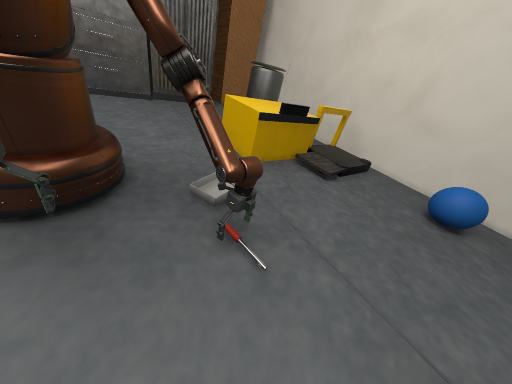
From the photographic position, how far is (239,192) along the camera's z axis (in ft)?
2.012

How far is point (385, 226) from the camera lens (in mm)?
1062

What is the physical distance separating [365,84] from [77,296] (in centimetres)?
238.5

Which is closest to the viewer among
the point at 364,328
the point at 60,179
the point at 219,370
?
the point at 219,370

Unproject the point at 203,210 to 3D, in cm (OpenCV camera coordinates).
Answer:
(-23.3, 8.2, 84.8)

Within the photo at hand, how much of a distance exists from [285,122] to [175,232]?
103.4 cm

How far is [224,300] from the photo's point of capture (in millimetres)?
551

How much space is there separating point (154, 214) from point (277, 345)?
0.619 m

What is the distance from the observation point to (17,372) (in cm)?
36.1

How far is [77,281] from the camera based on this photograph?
0.509 m

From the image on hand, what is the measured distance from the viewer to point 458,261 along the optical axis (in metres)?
0.942

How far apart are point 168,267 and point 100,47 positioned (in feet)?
7.474

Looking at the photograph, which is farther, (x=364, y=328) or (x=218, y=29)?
(x=218, y=29)

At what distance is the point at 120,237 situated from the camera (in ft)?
2.121

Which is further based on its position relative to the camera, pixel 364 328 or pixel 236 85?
pixel 236 85

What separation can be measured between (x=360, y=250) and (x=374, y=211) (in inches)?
17.30

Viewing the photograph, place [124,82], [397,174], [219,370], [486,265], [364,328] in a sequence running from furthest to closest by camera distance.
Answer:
[124,82] > [397,174] > [486,265] > [364,328] > [219,370]

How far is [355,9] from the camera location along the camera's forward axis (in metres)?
1.787

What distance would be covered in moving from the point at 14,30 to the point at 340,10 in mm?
2471

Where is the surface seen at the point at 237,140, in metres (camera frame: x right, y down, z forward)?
(-0.140, -0.390, 1.445)

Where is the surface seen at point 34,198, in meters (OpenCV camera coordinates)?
(-0.692, 0.020, 0.596)

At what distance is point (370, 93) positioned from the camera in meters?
1.796

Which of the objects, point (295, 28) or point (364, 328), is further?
point (295, 28)
